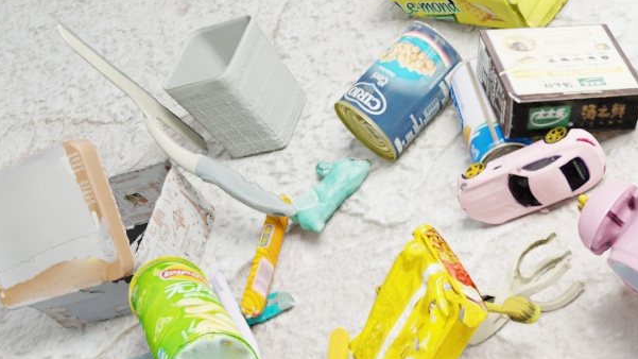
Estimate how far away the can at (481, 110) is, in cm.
83.7
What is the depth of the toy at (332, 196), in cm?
91.6
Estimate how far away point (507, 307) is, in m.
0.73
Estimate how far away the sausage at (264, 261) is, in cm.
89.7
